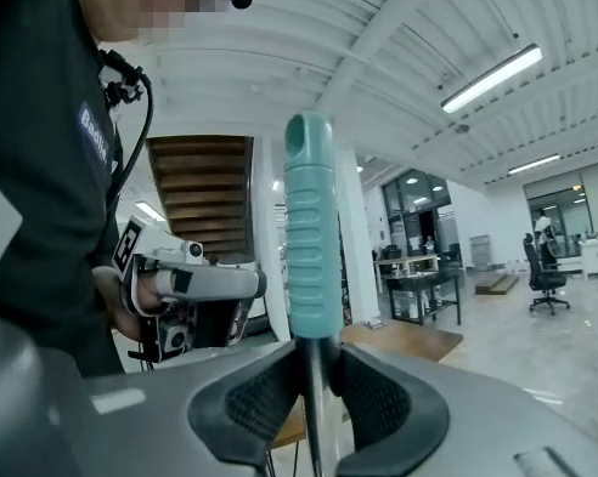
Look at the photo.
Can you tell how far point x=367, y=268 is from the camera?
1: 1.86 metres 2: 0.89 metres
1
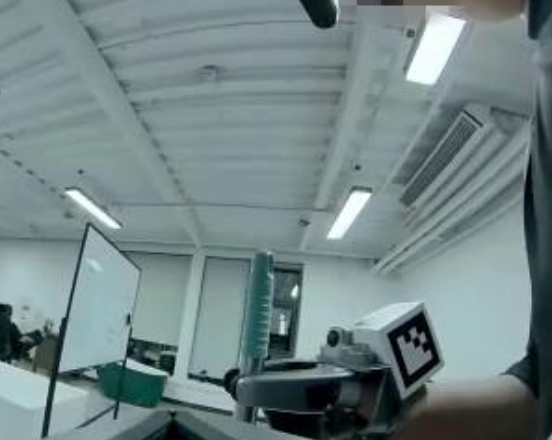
Can you tell how far point x=116, y=197 is from the camera?
1: 3.55 metres 2: 14.43 metres 3: 5.67 metres 4: 9.04 metres
1
